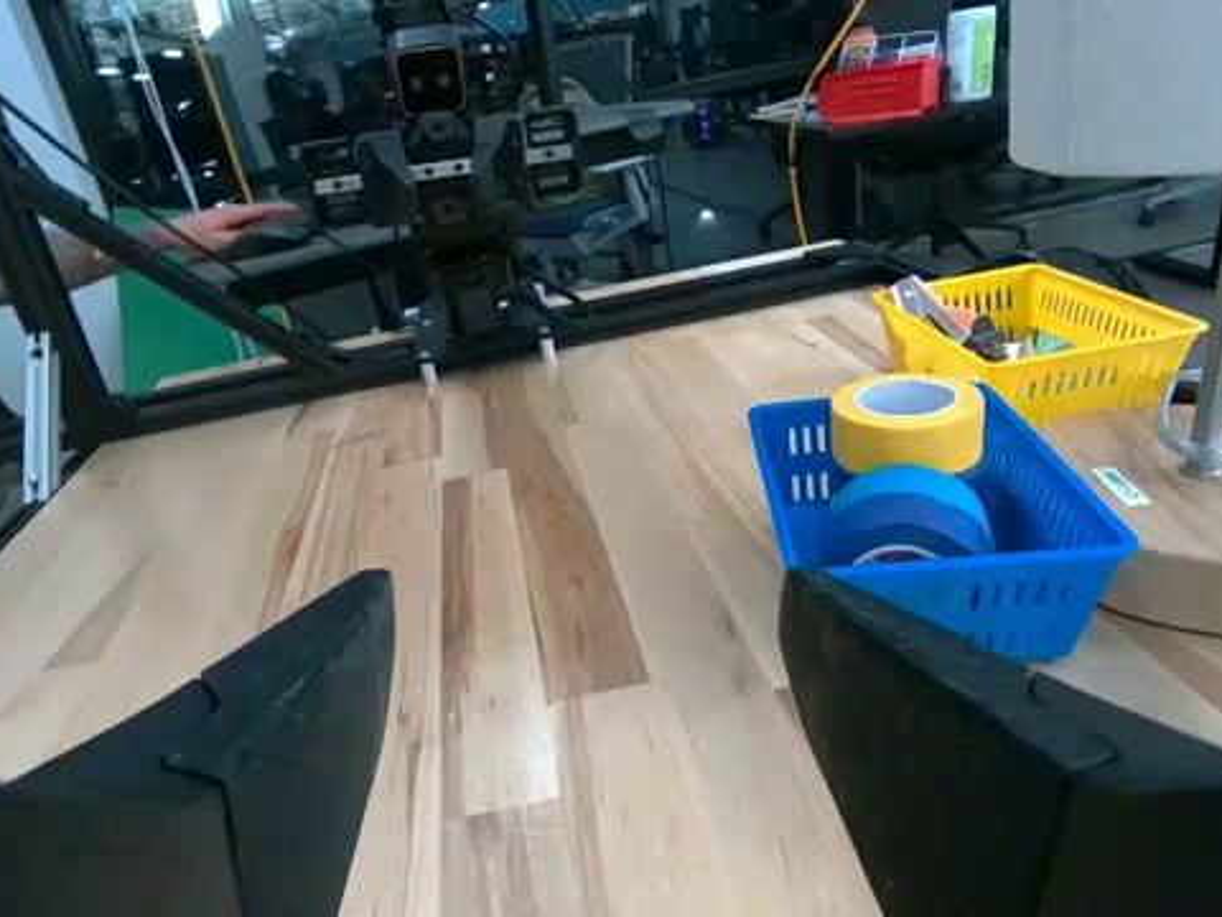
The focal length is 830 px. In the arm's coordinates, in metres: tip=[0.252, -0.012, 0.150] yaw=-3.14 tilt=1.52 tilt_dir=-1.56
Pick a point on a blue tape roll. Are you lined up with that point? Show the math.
Blue tape roll: pixel (910, 513)
Where the gripper would land if lowered vertically: below the image
Gap right in the image ≈ 0.118 m
Gap up in the image ≈ 0.181 m
Image right, in the arm's axes = (cos(yaw), sin(yaw)) = (cos(-3.14), sin(-3.14)) = (-1.000, -0.002)
Image up, in the arm's axes = (-sin(yaw), cos(yaw)) = (0.002, -1.000)
Move = gap right · image right + gap up · image up = 0.118 · (-1.000, -0.002) + 0.181 · (0.002, -1.000) = (-0.118, -0.181) m
New position = tip + move = (0.252, -0.012) + (-0.118, -0.181) = (0.134, -0.193) m
Length of the move = √((-0.118)² + (-0.181)²) = 0.216 m
Lined up (within 0.02 m)? 0.216 ≥ 0.02, so no
